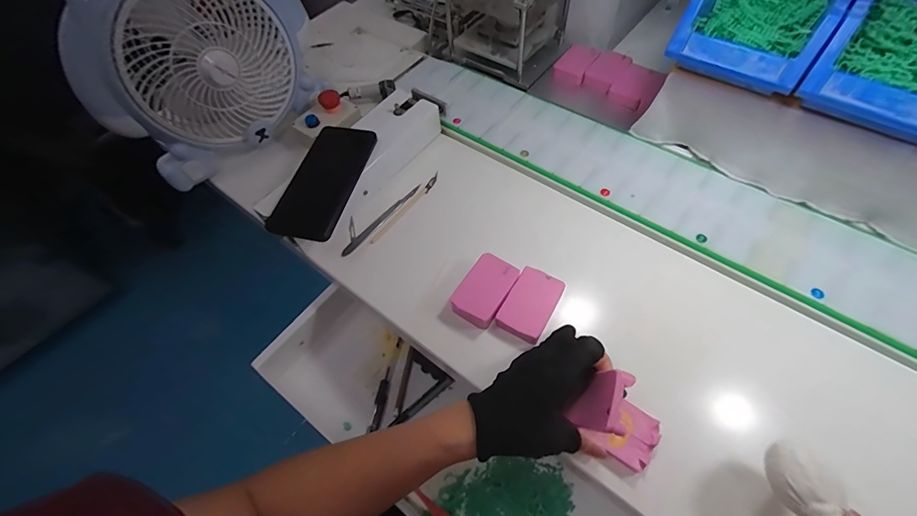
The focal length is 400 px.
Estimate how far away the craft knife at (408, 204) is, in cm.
49.7
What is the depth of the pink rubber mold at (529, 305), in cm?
40.8
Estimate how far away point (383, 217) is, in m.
0.493
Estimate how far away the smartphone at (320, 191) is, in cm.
46.5
